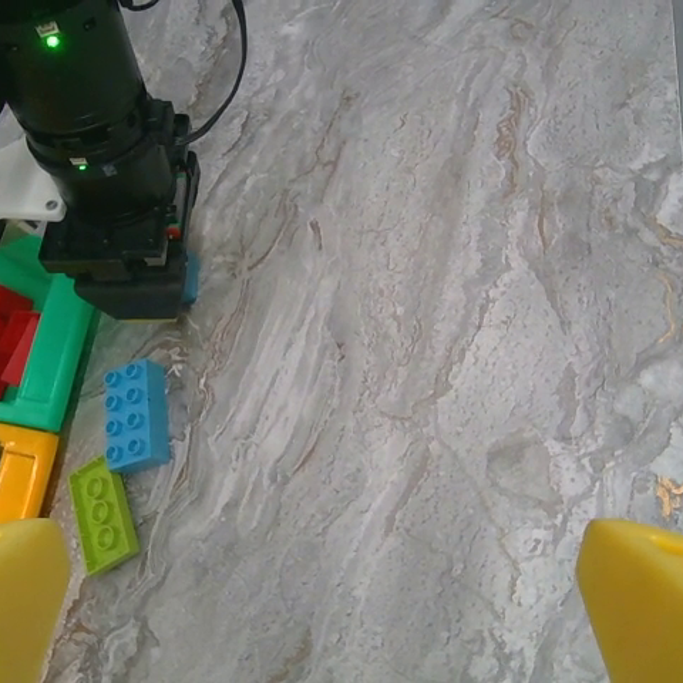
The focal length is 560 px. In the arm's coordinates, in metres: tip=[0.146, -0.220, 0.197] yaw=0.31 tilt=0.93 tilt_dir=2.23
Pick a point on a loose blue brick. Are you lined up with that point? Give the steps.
Loose blue brick: pixel (135, 413)
Spot straight below the gripper: (495, 570)
Gap right in the picture ≈ -0.190 m
Gap up in the picture ≈ 0.086 m
Picture right, in the arm's axes = (cos(yaw), sin(yaw)) = (cos(0.31), sin(0.31)) = (0.952, 0.305)
Picture up, in the arm's axes = (-sin(yaw), cos(yaw)) = (-0.305, 0.952)
Move = gap right × picture right + gap up × picture up = -0.190 × (0.952, 0.305) + 0.086 × (-0.305, 0.952) = (-0.207, 0.024) m
Goal = tip + move = (0.146, -0.220) + (-0.207, 0.024) = (-0.061, -0.196) m
Distance to move = √((-0.207)² + 0.024²) = 0.208 m
Lined up (within 0.02 m)? 0.208 ≥ 0.02, so no
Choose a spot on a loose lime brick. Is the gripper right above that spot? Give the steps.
Loose lime brick: pixel (103, 515)
Spot straight below the gripper: (495, 570)
Gap right in the picture ≈ -0.219 m
Gap up in the picture ≈ 0.030 m
Picture right, in the arm's axes = (cos(yaw), sin(yaw)) = (cos(0.31), sin(0.31)) = (0.952, 0.305)
Picture up, in the arm's axes = (-sin(yaw), cos(yaw)) = (-0.305, 0.952)
Move = gap right × picture right + gap up × picture up = -0.219 × (0.952, 0.305) + 0.030 × (-0.305, 0.952) = (-0.218, -0.038) m
Goal = tip + move = (0.146, -0.220) + (-0.218, -0.038) = (-0.072, -0.258) m
Distance to move = √((-0.218)² + (-0.038)²) = 0.221 m
Lined up (within 0.02 m)? 0.221 ≥ 0.02, so no
